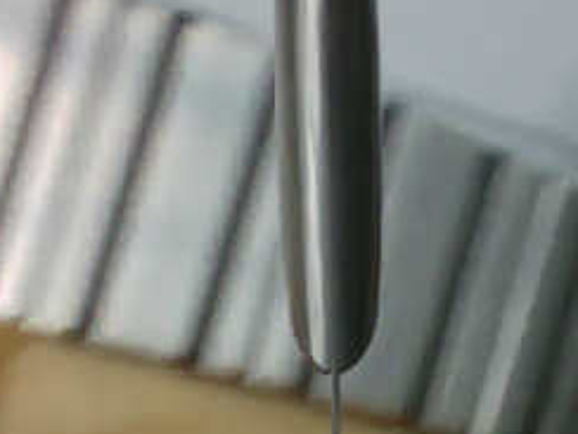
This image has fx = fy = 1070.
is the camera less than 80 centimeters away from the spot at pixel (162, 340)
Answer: yes
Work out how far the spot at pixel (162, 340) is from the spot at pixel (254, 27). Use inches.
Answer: 4.5 inches
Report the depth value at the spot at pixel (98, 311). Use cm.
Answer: 37.9 centimeters
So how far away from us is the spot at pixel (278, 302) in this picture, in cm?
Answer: 37.4 centimeters
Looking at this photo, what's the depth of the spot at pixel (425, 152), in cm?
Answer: 37.0 centimeters
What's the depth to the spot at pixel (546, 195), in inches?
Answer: 14.4 inches
